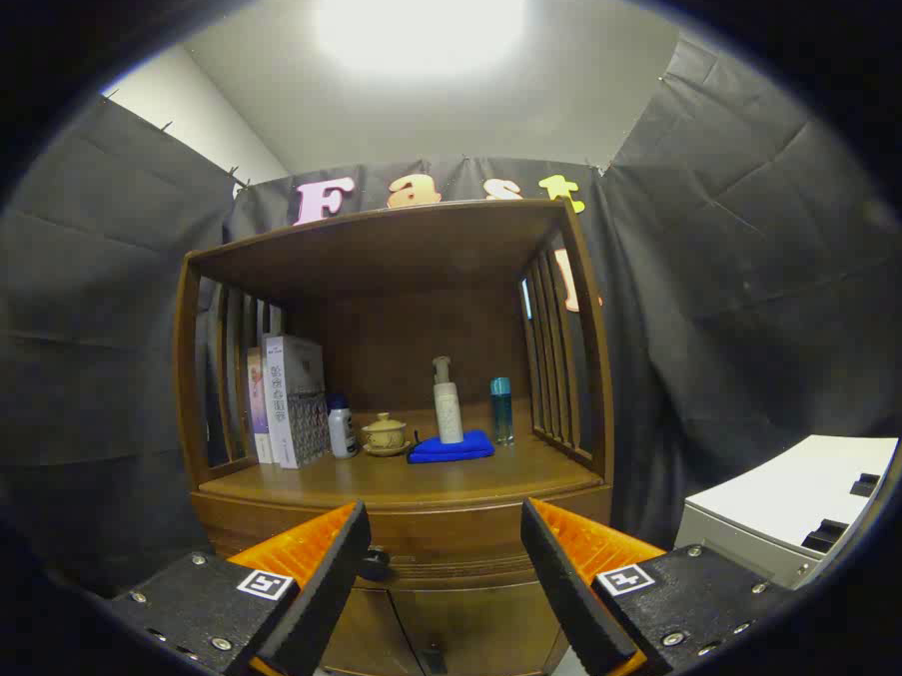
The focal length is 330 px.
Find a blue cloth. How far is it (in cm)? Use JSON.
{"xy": [434, 451], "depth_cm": 51.0}
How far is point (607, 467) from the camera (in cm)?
31.1
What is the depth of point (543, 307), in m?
0.505
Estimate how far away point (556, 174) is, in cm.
117.3
